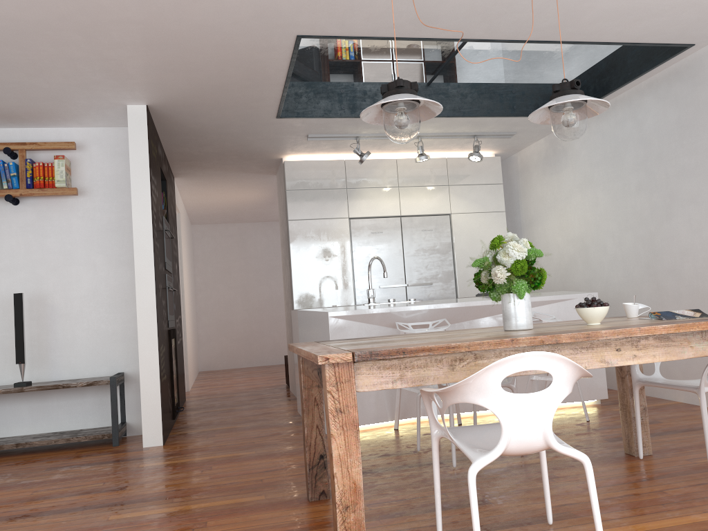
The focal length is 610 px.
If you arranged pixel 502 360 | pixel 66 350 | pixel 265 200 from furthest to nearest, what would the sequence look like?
pixel 265 200 > pixel 66 350 > pixel 502 360

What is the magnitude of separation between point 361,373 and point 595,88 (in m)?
4.13

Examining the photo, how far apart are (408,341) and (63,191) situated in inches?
137

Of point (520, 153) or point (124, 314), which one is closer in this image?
point (124, 314)

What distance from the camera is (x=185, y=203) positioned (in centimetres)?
857

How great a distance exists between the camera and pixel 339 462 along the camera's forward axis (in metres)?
2.12

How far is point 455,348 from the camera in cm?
221

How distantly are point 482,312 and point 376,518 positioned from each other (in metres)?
2.32

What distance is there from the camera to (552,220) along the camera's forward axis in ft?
20.6

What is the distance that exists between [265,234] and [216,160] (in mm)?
4476

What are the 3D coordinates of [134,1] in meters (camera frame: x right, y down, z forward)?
(-1.11, -1.33, 3.09)

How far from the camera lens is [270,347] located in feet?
34.9

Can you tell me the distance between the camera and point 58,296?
15.9 ft

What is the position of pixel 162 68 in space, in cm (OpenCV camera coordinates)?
(-123, -127, 393)

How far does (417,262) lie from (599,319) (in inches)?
150

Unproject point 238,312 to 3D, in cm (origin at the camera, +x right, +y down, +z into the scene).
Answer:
(-200, 82, 1059)

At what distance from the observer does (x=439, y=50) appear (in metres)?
4.71

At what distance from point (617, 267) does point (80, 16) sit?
14.6 feet

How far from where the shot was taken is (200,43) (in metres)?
3.62

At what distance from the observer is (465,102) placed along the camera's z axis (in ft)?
17.8

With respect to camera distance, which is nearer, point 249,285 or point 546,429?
point 546,429

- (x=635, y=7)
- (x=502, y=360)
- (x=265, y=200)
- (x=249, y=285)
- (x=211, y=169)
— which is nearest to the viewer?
(x=502, y=360)

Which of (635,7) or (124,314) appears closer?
(635,7)
